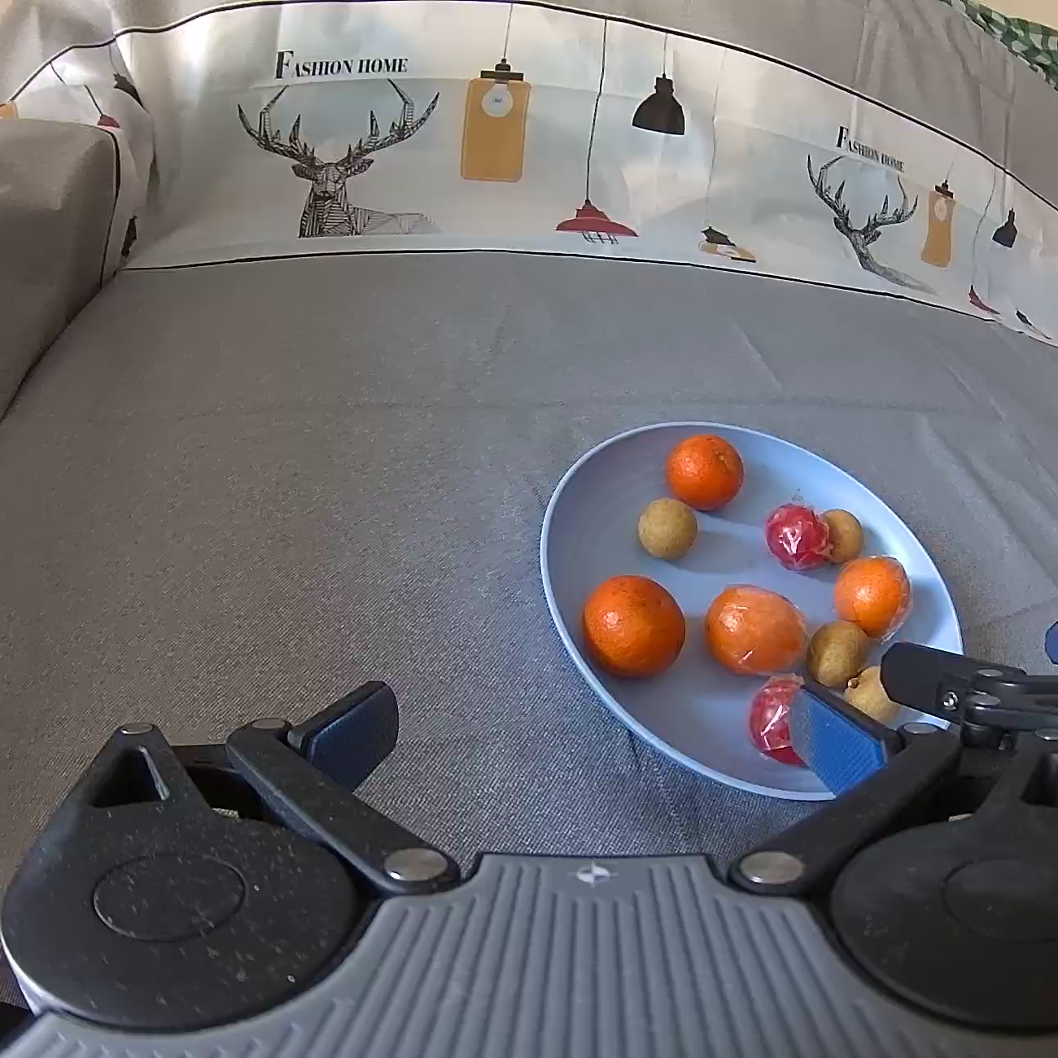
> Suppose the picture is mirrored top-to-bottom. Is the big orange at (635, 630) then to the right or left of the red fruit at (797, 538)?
left
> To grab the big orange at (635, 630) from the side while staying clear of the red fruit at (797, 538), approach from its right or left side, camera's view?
left
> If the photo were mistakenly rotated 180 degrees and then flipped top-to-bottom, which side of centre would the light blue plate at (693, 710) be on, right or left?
left
